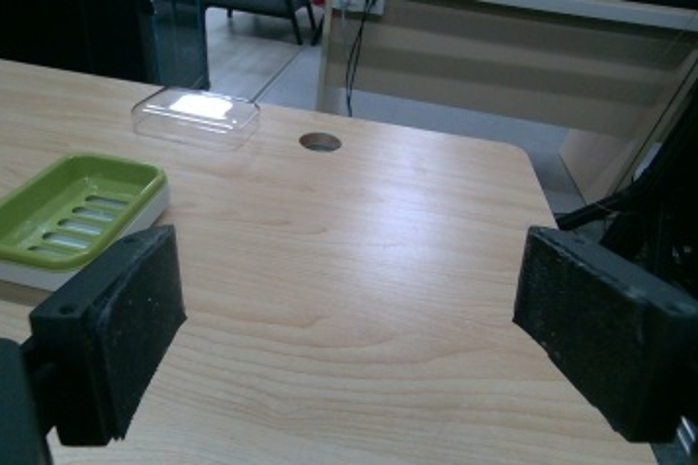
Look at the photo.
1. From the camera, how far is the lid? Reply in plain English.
45.6 cm.
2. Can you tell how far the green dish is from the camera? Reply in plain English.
Close to 32.8 cm.
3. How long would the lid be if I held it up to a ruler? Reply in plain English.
My estimate is 13.4 cm.
